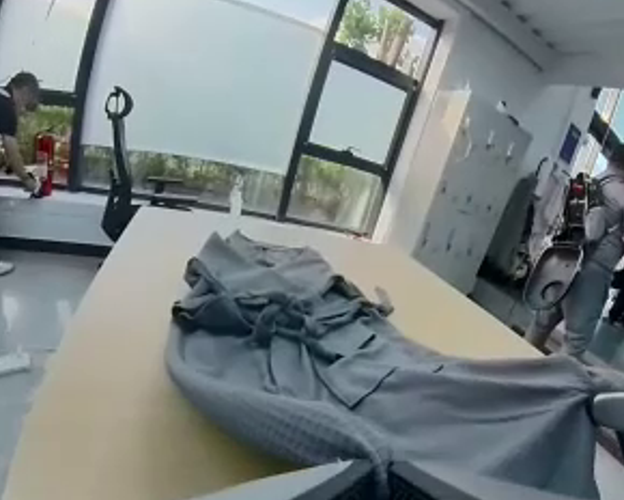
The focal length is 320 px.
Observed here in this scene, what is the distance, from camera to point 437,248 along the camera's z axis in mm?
2532

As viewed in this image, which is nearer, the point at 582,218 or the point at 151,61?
the point at 582,218

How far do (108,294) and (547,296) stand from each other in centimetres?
193.3

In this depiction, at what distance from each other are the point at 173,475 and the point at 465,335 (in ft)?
2.154

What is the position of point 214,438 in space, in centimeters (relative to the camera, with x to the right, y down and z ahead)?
(-10.9, 19.1, 30.3)

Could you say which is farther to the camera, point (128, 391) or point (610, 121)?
point (610, 121)

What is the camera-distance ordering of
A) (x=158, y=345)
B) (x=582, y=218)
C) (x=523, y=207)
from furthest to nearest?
(x=523, y=207) → (x=582, y=218) → (x=158, y=345)

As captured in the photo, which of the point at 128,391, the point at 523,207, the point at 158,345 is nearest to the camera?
the point at 128,391

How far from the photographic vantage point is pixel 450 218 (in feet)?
8.091

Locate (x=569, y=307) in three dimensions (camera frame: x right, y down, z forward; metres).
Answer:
(1.426, 0.280, 1.438)

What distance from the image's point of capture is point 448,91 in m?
2.358

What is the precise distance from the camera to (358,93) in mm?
2669

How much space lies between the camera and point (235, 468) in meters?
0.274

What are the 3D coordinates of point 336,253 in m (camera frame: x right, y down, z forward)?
(0.080, 0.009, 1.063)

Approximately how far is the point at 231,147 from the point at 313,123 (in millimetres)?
677

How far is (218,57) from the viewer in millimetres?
2323

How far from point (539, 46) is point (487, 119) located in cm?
130.7

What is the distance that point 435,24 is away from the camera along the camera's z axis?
256.6 cm

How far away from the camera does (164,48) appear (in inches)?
86.39

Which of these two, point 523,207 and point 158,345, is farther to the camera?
point 523,207

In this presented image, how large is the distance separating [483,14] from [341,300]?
9.793 feet

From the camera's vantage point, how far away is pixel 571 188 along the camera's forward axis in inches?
61.45

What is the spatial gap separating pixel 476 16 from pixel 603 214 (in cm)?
208.8
